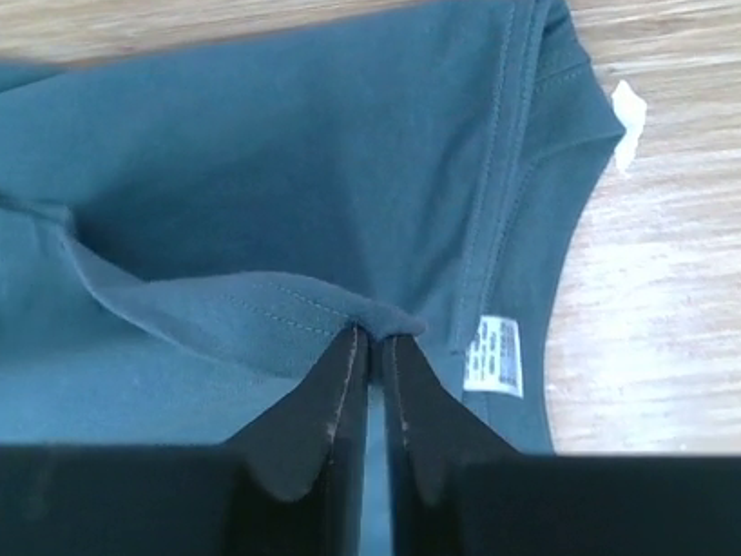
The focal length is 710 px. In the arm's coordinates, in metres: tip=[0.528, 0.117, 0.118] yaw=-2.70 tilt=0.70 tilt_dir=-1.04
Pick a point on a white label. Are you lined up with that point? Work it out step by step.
White label: pixel (493, 354)
Spot straight below the gripper: (397, 267)
Gap right in the picture ≈ 0.033 m
Gap up in the picture ≈ -0.030 m
Picture right, in the arm's axes = (cos(yaw), sin(yaw)) = (cos(-2.70), sin(-2.70)) = (-0.904, -0.427)
Picture up, in the arm's axes = (-sin(yaw), cos(yaw)) = (0.427, -0.904)
Move = gap right * picture right + gap up * picture up = 0.033 * (-0.904, -0.427) + (-0.030) * (0.427, -0.904) = (-0.043, 0.013) m
Target = tip + move = (0.528, 0.117) + (-0.043, 0.013) = (0.485, 0.130) m
Distance to move = sqrt((-0.043)^2 + 0.013^2) = 0.045 m
Lined up (within 0.02 m)? 0.045 >= 0.02, so no
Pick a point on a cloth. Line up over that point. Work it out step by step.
Cloth: pixel (118, 252)
Spot straight below the gripper: (397, 267)
Gap right in the picture ≈ -0.098 m
Gap up in the picture ≈ 0.003 m
Picture right, in the arm's axes = (cos(yaw), sin(yaw)) = (cos(-2.70), sin(-2.70)) = (-0.904, -0.427)
Picture up, in the arm's axes = (-sin(yaw), cos(yaw)) = (0.427, -0.904)
Move = gap right * picture right + gap up * picture up = -0.098 * (-0.904, -0.427) + 0.003 * (0.427, -0.904) = (0.090, 0.039) m
Target = tip + move = (0.528, 0.117) + (0.090, 0.039) = (0.618, 0.156) m
Distance to move = sqrt(0.090^2 + 0.039^2) = 0.098 m
Lined up before moving (within 0.02 m)? 0.098 >= 0.02, so no
